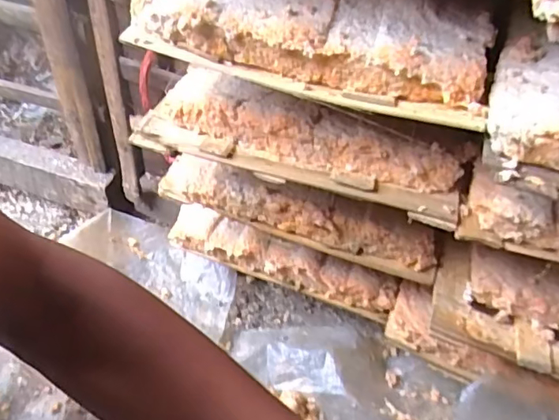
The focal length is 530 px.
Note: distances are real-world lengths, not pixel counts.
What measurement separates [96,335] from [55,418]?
0.25 m

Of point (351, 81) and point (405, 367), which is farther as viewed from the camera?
point (405, 367)

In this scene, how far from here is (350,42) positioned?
310 millimetres

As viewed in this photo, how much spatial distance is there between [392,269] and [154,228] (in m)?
0.28

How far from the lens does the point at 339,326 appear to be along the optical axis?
0.55 metres

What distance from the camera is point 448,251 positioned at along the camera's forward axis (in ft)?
1.48

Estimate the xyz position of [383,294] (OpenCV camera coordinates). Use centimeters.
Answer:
(9.3, 7.5, 48.1)

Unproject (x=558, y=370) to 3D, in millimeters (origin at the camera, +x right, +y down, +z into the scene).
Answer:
(196, 112, 386)

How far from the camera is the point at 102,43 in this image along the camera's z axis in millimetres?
431

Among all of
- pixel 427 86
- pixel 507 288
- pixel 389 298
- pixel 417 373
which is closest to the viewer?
pixel 427 86

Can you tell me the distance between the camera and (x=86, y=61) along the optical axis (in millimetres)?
484

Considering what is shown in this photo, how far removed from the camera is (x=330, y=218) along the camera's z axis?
16.60 inches

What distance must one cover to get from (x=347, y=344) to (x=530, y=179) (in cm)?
27.9

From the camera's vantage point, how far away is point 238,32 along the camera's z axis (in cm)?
30.9

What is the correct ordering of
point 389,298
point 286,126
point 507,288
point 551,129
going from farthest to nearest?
point 389,298, point 507,288, point 286,126, point 551,129

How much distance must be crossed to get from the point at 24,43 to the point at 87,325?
0.73 metres

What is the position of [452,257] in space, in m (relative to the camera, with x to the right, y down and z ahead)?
(0.143, 0.039, 0.447)

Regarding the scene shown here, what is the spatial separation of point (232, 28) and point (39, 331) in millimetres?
203

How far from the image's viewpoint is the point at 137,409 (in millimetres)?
283

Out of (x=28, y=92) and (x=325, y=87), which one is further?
(x=28, y=92)

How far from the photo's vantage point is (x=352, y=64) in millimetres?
306
